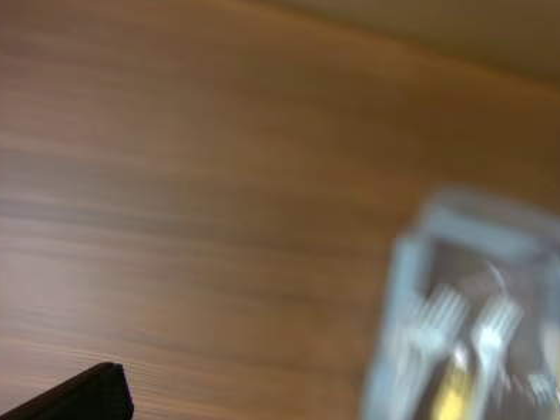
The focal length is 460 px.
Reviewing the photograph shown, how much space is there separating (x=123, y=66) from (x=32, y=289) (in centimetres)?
20.5

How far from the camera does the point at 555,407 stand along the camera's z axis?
0.368 metres

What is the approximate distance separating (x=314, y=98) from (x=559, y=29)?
239 millimetres

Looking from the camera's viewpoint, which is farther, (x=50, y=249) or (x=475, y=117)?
(x=475, y=117)

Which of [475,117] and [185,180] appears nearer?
[185,180]

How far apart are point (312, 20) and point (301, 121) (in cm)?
11.3

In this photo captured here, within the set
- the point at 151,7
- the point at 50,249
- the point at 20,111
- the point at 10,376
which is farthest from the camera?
the point at 151,7

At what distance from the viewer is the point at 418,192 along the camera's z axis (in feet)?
1.379

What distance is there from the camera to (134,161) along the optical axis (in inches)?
16.39

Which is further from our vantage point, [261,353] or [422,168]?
[422,168]

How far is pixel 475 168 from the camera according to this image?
1.412ft

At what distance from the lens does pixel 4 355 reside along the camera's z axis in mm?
369

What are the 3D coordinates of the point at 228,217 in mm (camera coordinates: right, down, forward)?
(-42, 6, 406)

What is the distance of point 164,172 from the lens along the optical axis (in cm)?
41.5

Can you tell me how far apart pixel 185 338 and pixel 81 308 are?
0.082m

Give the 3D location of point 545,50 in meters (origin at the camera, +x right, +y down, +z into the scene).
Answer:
(0.265, -0.161, 0.432)

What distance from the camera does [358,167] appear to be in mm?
425

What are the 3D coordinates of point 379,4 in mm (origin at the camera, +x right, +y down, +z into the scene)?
(95, -196, 436)

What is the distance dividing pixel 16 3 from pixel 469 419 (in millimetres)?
538

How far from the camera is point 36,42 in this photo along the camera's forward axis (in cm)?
44.4

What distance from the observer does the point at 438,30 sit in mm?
446

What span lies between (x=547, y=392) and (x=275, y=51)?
40.2 cm

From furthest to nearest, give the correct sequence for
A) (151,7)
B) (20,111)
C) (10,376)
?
(151,7) → (20,111) → (10,376)
